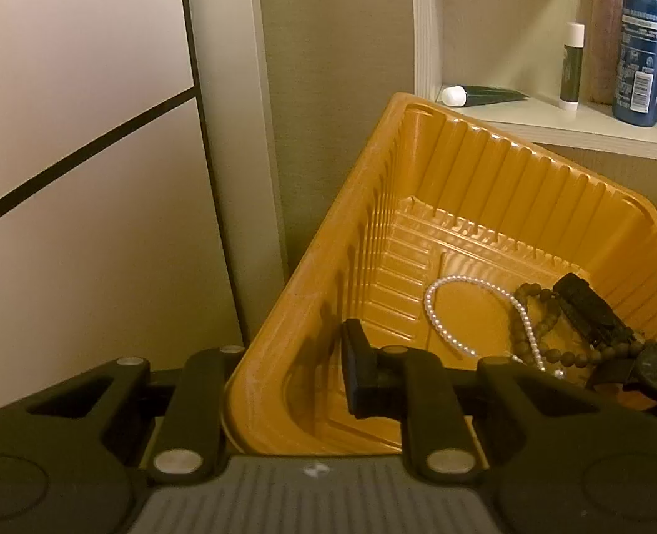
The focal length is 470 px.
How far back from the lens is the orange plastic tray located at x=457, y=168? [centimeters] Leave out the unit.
30.5
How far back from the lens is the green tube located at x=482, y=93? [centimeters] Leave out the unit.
33.2
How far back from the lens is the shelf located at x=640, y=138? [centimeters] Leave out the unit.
27.5
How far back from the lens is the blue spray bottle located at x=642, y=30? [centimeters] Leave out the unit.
25.3
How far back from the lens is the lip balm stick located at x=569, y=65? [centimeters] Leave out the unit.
30.3
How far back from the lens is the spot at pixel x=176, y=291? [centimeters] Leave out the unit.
44.2
